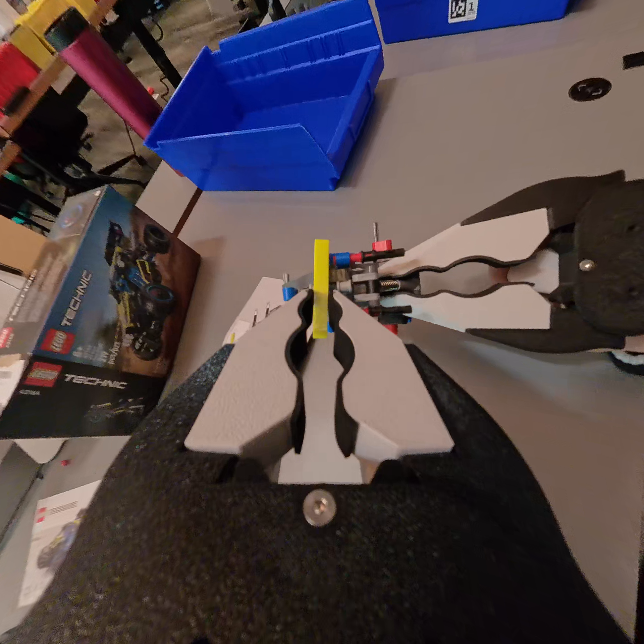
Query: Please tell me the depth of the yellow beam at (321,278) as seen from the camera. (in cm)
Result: Close to 14.7 cm.
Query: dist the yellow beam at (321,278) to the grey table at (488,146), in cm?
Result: Estimated: 30.8 cm.
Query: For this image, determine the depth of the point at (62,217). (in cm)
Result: 30.3 cm, roughly.
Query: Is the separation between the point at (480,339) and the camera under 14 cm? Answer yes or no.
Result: no
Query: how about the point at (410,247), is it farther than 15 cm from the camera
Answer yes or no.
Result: yes
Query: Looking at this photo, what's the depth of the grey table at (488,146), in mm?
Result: That's 310 mm.
